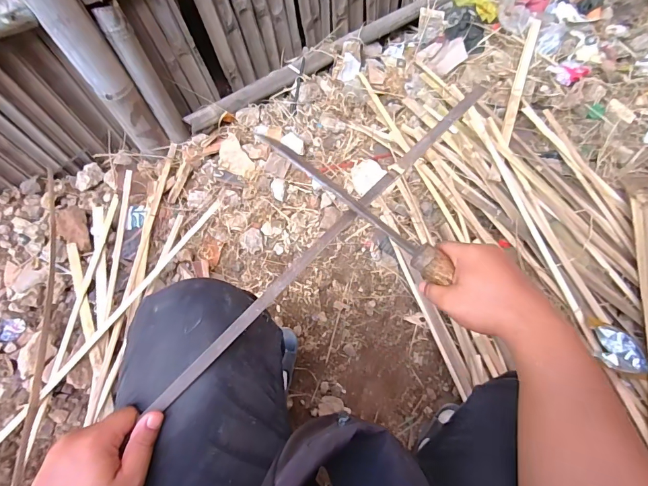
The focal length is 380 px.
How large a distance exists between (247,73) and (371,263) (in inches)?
22.25

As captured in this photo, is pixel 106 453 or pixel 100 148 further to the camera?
pixel 100 148

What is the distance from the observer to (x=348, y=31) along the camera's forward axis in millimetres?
1014

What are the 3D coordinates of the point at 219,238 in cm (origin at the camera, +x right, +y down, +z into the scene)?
(-23.8, -1.0, 86.7)

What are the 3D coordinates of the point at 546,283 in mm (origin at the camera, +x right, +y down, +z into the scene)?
(454, 82, 771)

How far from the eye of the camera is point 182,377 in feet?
1.232

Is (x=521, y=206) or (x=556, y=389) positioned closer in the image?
(x=556, y=389)

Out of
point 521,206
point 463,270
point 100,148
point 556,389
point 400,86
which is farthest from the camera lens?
point 400,86

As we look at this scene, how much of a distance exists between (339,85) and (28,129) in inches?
28.40

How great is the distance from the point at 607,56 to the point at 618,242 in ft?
1.820

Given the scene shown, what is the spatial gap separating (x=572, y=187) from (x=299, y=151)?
62.8 centimetres

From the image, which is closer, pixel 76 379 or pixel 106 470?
pixel 106 470

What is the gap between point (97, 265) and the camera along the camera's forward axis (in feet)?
2.650

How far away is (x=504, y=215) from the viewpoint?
825 millimetres

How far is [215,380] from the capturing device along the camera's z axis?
1.257 ft

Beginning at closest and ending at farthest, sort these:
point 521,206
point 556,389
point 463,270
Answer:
point 556,389
point 463,270
point 521,206

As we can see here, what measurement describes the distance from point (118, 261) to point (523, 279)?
787 mm

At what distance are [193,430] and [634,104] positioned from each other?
1.203m

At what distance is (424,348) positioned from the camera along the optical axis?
791mm

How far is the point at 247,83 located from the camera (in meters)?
0.967

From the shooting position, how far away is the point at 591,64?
96.6 cm

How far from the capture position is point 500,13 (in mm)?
1057

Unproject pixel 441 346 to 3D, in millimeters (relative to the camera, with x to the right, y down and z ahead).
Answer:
(239, 212, 772)
